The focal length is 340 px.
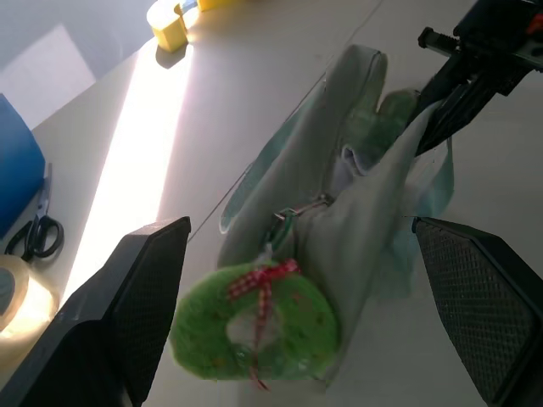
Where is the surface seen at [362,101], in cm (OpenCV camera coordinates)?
(6.9, -8.0, 25.7)

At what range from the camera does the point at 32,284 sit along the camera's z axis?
32.0 centimetres

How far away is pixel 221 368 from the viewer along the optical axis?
148 millimetres

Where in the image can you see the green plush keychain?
(254, 326)

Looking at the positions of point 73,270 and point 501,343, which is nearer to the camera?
point 501,343

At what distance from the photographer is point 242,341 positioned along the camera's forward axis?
14.8 cm

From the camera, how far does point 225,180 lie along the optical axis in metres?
0.41

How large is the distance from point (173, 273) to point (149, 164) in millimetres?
396

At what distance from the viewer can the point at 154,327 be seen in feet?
0.24

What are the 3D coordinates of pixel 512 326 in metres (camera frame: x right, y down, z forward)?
(0.044, 0.022, 0.061)

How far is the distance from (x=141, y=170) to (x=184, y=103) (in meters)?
0.14

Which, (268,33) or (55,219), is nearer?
(55,219)

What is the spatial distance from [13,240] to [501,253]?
48.4 cm

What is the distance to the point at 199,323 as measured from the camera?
146 mm

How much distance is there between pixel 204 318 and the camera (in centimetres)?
14.7

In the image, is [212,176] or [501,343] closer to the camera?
[501,343]

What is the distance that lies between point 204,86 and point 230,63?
0.07 metres

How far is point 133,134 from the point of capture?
497 mm
